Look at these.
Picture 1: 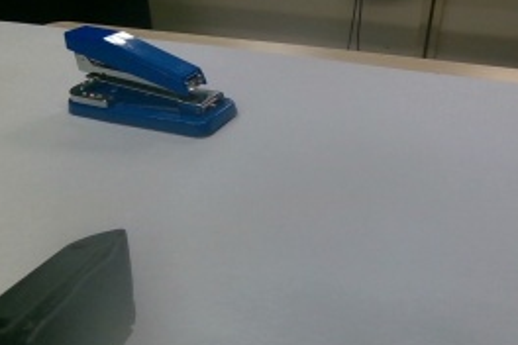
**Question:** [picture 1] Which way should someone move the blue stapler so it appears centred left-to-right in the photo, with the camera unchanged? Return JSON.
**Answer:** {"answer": "right"}

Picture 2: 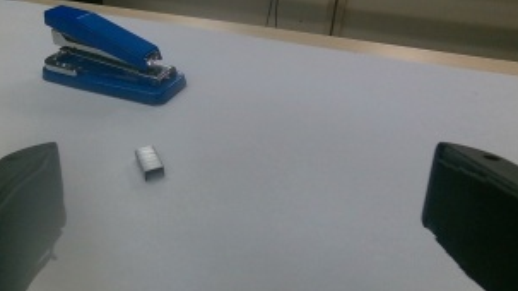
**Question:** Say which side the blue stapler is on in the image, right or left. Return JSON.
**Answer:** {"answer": "left"}

